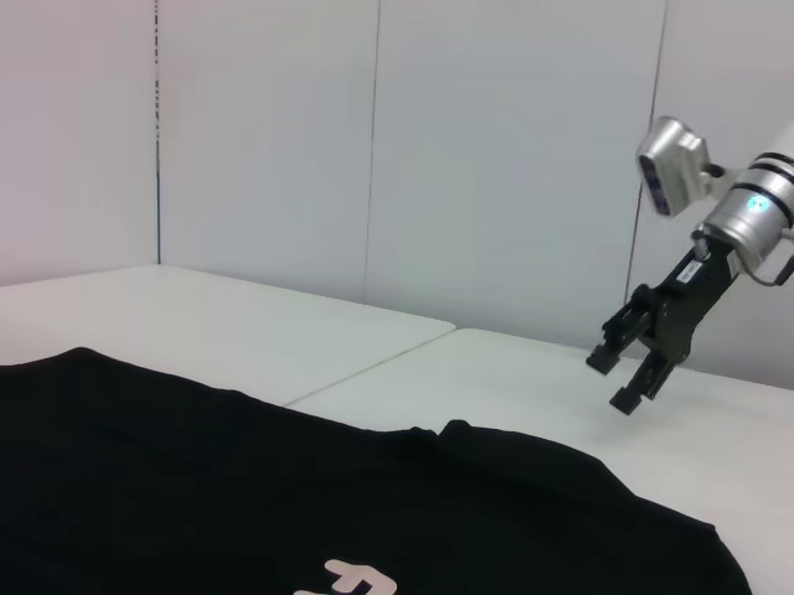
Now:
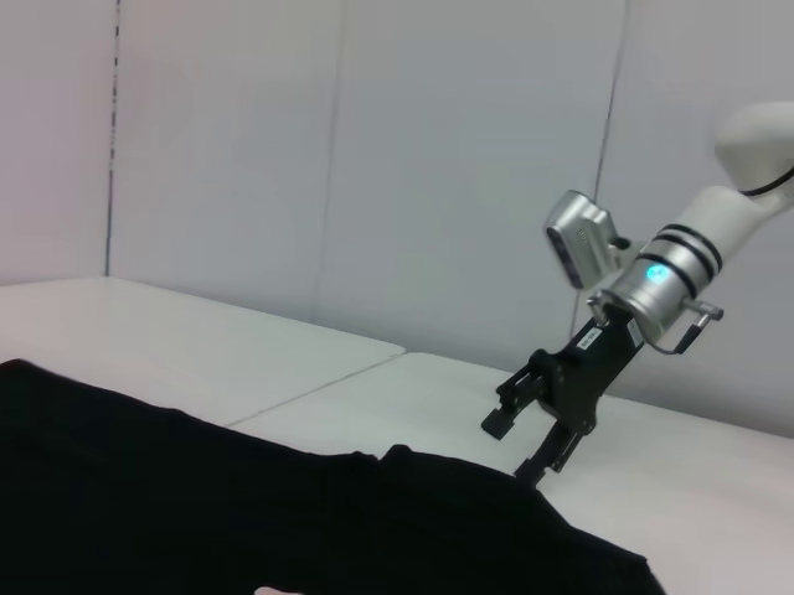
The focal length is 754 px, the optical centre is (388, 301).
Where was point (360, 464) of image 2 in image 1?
[419, 439]
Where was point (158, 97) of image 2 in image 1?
[200, 85]
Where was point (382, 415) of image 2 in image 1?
[437, 391]
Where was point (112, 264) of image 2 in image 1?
[163, 252]
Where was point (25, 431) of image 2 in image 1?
[92, 417]
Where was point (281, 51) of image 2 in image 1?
[319, 31]
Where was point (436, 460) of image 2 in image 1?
[494, 434]
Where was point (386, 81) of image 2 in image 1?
[426, 55]
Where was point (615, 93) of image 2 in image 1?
[664, 54]
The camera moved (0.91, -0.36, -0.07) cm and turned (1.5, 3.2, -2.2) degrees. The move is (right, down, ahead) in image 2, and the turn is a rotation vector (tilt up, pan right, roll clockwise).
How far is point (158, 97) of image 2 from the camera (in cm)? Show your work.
Same point in image 1: (200, 85)
Lens distortion: small
Without the rotation = (200, 85) rotated by (-1.5, -3.2, 2.2) degrees = (164, 95)
Parallax in x = 164 - 158 = 6 px, too small to triangulate
Depth by eye ~ 108.6 cm
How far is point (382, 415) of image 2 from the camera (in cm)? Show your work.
Same point in image 1: (437, 391)
Lens distortion: small
Without the rotation = (437, 391) rotated by (-1.5, -3.2, 2.2) degrees = (391, 412)
Parallax in x = 391 - 382 = 9 px, too small to triangulate
Depth by eye ~ 73.3 cm
